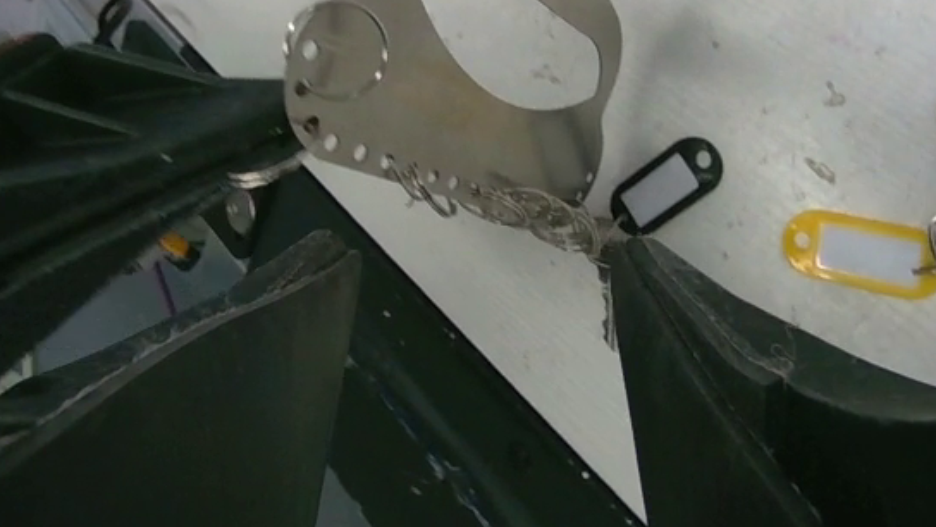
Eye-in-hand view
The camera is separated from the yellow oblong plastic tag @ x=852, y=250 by 9 inches.
